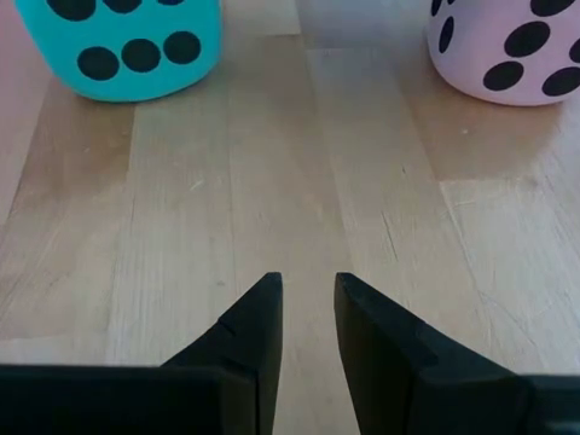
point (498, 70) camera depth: 7 inches
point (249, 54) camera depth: 8 inches
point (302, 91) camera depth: 8 inches
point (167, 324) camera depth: 5 inches
